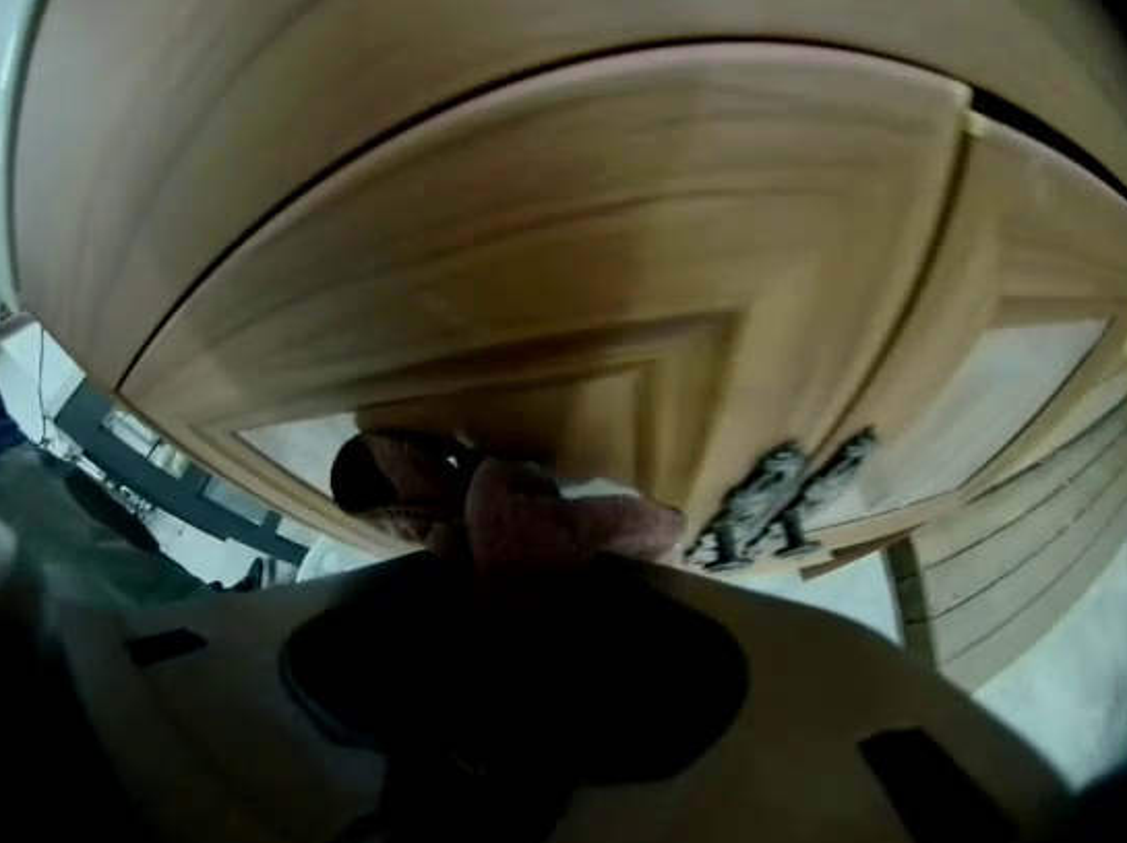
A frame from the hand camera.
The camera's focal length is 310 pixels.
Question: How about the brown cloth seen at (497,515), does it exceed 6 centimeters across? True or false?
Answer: False

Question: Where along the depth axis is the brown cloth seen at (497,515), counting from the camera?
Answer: 93 millimeters or so.

